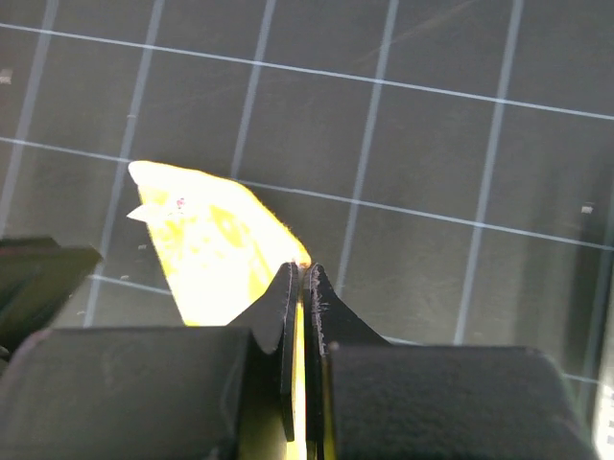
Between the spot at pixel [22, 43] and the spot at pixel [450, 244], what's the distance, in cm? 43.5 cm
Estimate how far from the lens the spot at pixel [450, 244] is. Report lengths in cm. 31.2 cm
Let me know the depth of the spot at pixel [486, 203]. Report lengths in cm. 31.2 cm
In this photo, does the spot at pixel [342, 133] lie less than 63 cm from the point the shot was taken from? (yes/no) yes
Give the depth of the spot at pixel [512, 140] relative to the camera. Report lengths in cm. 31.3 cm
